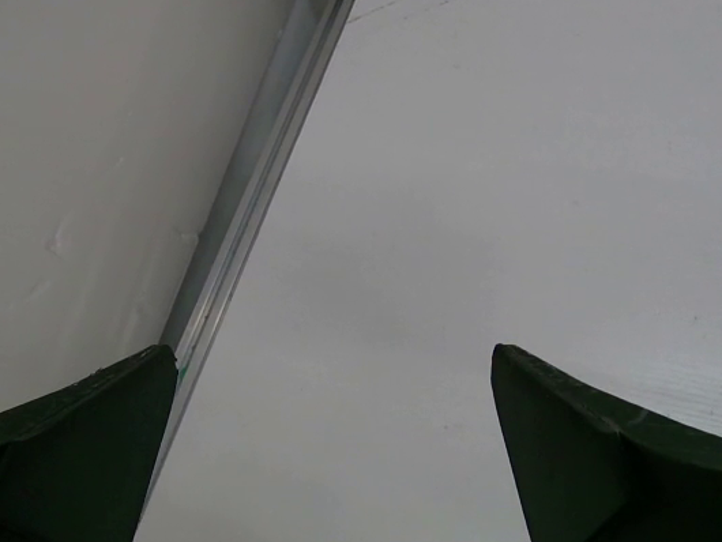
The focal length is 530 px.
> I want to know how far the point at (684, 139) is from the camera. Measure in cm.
40.6 centimetres
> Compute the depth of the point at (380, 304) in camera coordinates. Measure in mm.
408 millimetres
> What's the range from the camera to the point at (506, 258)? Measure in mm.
399 millimetres
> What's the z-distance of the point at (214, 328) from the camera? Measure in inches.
17.1 inches
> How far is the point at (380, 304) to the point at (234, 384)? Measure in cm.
12.9 centimetres
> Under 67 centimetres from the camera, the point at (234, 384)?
Yes
